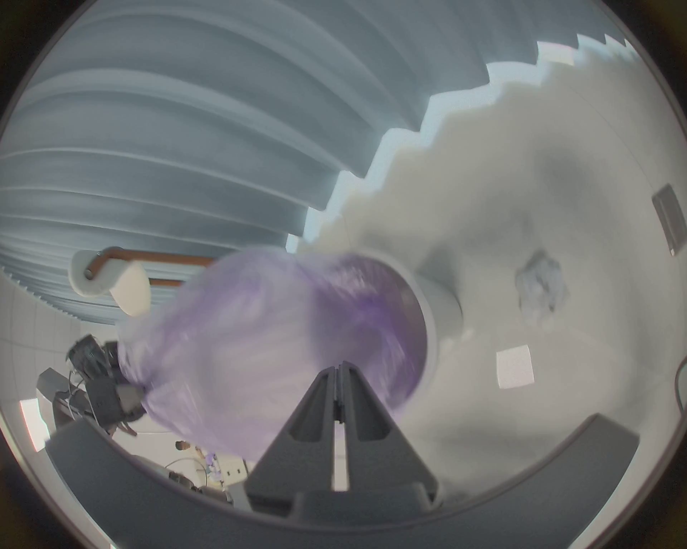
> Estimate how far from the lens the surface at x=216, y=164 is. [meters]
0.367 meters
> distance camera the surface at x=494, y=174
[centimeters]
29.0 centimeters
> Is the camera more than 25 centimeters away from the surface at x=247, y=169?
yep
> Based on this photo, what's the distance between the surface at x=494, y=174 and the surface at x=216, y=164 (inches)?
25.3 inches
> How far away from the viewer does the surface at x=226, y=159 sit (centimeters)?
37.6 centimeters
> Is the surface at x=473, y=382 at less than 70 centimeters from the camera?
yep
